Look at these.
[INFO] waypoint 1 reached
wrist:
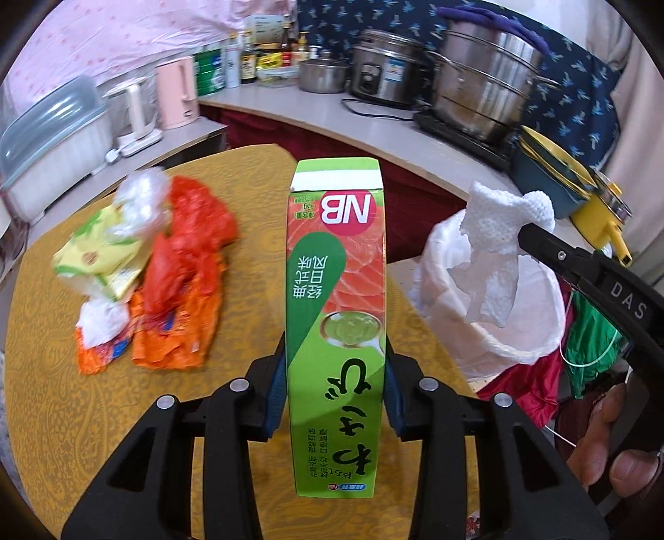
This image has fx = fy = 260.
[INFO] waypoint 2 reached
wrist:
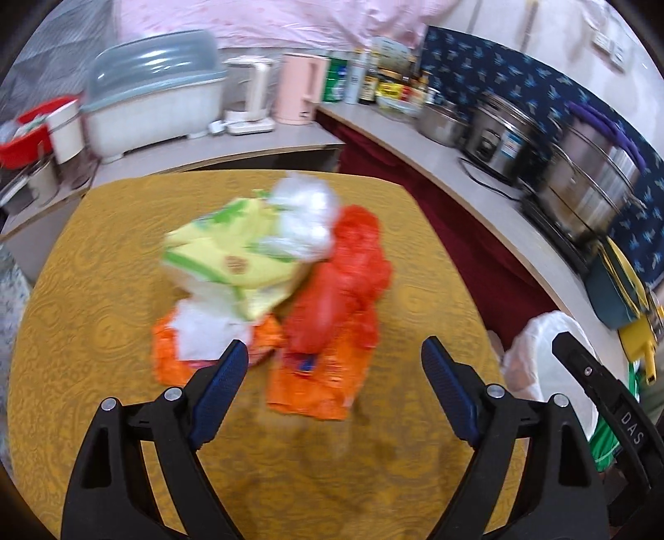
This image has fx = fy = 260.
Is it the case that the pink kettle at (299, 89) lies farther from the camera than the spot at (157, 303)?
yes
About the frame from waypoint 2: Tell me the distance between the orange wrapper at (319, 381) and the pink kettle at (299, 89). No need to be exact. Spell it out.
seven hundred seventy-eight millimetres
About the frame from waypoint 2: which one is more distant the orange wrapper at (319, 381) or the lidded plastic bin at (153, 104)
the lidded plastic bin
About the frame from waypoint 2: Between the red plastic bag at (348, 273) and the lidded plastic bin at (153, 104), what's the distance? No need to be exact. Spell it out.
six hundred five millimetres
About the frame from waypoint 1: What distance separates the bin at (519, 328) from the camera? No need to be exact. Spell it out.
three hundred seventy-one millimetres
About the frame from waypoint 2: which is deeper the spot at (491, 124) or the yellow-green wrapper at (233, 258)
the spot at (491, 124)
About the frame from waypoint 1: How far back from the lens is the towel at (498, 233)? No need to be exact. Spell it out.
one hundred thirty-four millimetres
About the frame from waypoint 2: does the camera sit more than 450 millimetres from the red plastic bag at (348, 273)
no
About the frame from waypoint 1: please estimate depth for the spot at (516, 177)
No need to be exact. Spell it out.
four hundred seventy-two millimetres
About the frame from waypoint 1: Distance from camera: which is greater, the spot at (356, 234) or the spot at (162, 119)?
the spot at (162, 119)
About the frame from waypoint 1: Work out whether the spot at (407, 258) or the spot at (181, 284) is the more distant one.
the spot at (407, 258)
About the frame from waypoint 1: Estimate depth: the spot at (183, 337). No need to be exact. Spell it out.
one hundred ninety-three millimetres
